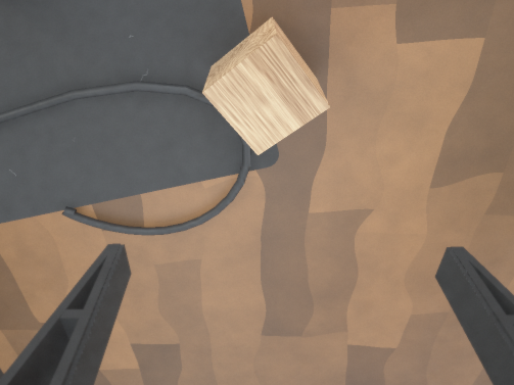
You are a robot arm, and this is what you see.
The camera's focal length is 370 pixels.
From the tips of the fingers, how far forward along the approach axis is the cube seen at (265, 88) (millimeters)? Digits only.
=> 115
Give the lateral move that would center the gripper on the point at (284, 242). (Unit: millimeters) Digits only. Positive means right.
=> 24
